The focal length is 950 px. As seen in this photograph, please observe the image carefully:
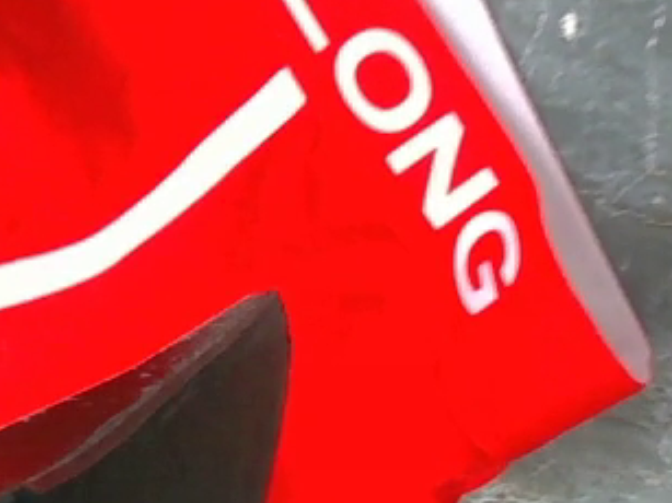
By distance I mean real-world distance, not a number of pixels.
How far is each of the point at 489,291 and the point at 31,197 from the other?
0.106 metres

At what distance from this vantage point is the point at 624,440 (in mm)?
212

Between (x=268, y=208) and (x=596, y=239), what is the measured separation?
0.075 meters

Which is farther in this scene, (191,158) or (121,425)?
(191,158)

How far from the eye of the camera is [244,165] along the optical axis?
8.77 inches

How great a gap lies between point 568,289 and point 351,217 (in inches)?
2.07

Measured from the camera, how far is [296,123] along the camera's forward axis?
0.220 m

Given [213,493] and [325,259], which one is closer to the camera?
[213,493]

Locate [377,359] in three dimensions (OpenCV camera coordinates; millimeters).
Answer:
(10, 25, 220)

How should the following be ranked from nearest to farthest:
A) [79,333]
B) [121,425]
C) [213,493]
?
[121,425]
[213,493]
[79,333]

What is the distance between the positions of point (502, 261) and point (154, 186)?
3.23 inches

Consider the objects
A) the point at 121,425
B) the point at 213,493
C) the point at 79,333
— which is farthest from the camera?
the point at 79,333

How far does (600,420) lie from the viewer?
0.213 metres

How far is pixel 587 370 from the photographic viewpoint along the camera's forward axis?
199 mm

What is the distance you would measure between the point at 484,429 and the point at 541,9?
0.097 meters

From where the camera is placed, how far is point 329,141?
0.716 ft

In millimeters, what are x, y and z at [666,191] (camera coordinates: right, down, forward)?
(75, -14, 206)

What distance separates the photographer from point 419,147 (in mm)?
212

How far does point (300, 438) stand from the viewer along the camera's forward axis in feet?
0.733

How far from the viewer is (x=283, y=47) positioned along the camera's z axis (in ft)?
0.719

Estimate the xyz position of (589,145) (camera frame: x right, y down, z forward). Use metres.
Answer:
(0.058, -0.024, 0.210)

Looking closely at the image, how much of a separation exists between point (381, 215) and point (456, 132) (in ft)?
0.085

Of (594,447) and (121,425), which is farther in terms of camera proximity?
(594,447)
